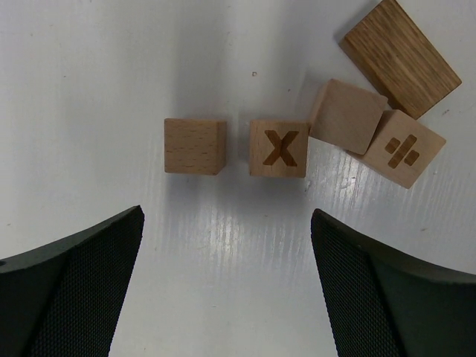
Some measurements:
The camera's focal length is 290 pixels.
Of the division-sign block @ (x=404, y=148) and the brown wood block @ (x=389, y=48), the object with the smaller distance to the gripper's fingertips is the division-sign block.
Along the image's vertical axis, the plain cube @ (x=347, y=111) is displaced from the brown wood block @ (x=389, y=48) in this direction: down.
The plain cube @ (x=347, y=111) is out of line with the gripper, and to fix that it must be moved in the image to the left.
